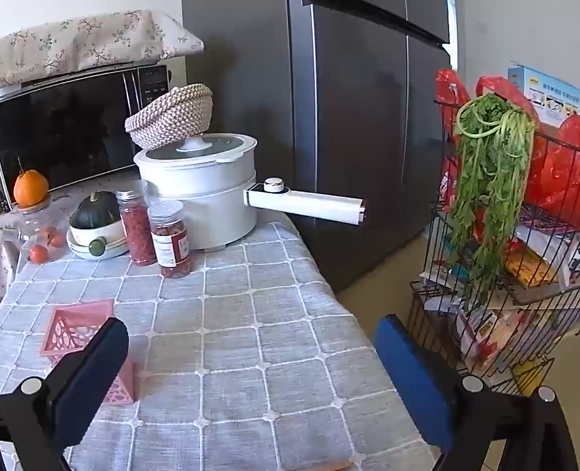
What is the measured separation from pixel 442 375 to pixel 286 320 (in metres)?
0.34

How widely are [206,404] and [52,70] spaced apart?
68.9 centimetres

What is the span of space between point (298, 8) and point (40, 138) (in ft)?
2.06

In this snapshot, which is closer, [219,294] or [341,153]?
[219,294]

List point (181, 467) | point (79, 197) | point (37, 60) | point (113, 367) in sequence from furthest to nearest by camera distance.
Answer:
point (79, 197) → point (37, 60) → point (181, 467) → point (113, 367)

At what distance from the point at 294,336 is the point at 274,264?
6.48 inches

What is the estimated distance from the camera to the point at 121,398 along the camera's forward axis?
0.866 feet

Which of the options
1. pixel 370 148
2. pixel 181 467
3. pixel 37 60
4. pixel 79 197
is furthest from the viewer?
pixel 370 148

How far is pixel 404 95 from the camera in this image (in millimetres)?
800

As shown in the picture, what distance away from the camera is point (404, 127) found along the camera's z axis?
851 mm

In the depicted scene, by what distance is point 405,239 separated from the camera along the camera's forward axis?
3.741ft

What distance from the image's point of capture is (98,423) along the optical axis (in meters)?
0.24

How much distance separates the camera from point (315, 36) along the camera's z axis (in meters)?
0.52

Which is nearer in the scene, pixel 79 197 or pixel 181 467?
pixel 181 467

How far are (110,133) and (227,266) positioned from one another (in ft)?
1.43

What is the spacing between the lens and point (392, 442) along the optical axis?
0.24m

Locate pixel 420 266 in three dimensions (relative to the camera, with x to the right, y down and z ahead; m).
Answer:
(0.487, 0.114, 1.064)

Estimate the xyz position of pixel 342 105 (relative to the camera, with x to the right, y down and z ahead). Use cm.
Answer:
(12.2, -28.8, 63.4)

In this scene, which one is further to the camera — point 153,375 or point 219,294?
point 219,294

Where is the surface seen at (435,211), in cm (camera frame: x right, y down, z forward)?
(27.2, -4.3, 52.5)

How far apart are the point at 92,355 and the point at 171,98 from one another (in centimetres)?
49.0

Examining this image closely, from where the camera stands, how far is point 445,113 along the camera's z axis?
0.44 meters

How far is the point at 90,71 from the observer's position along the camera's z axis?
0.51 meters
